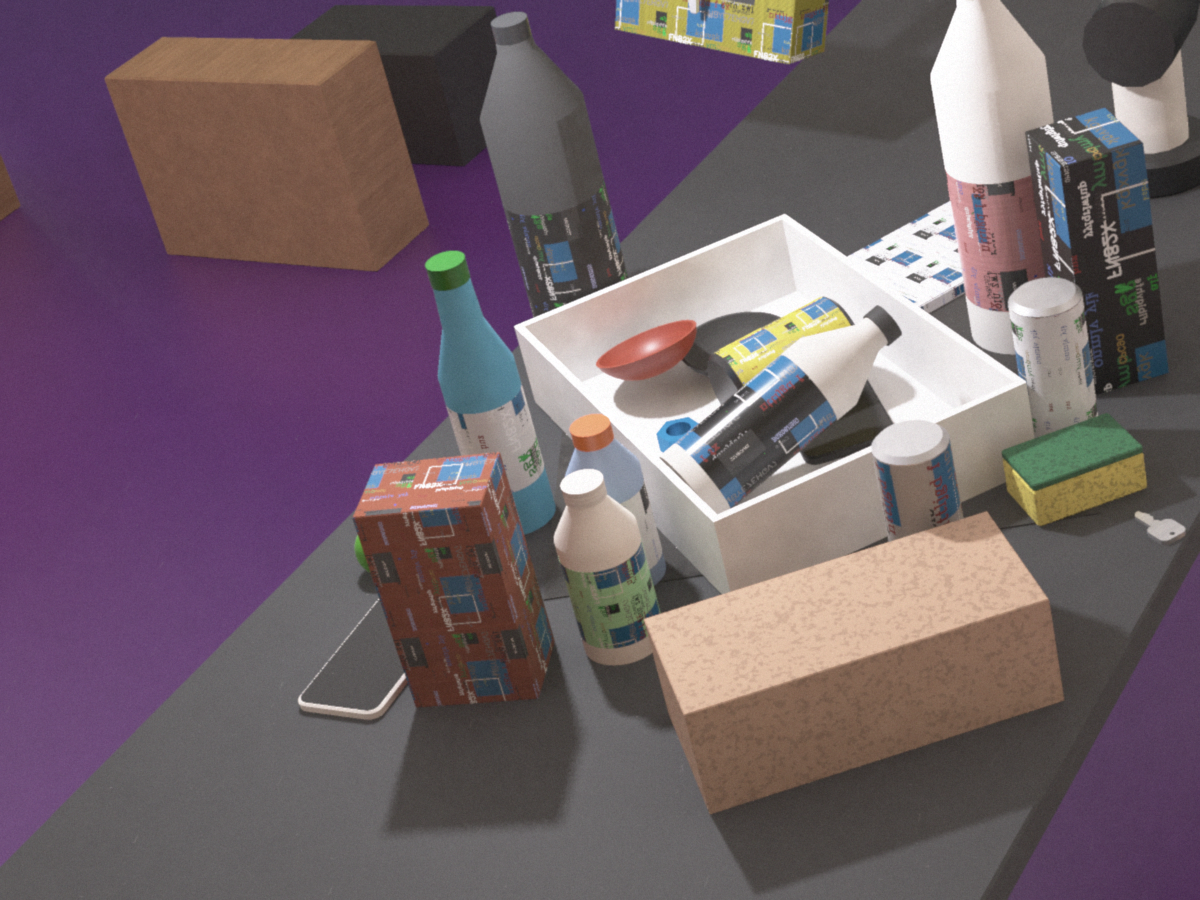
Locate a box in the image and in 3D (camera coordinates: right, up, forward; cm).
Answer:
[455,580], at (-9.9, -8.9, 160.2)

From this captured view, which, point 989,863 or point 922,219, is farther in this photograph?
point 922,219

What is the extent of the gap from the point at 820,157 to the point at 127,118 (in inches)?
92.52

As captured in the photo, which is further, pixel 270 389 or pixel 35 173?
pixel 35 173

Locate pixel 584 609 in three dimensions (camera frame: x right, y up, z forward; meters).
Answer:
(-0.011, -0.112, 1.644)

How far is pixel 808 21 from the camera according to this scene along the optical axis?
2149 millimetres

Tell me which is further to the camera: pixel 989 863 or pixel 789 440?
pixel 789 440

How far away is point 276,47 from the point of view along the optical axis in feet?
13.89

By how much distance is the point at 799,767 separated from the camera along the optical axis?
1502 mm

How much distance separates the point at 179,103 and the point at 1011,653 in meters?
3.03

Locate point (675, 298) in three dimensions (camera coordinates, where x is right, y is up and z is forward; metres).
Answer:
(0.065, 0.130, 2.008)

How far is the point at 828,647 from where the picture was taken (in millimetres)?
1488

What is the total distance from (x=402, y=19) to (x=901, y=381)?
2.90m

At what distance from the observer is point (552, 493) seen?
187.4cm

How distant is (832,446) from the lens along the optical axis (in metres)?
1.82

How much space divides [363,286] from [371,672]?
254.5 cm

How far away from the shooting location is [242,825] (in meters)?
1.60

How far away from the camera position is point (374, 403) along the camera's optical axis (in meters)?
3.83
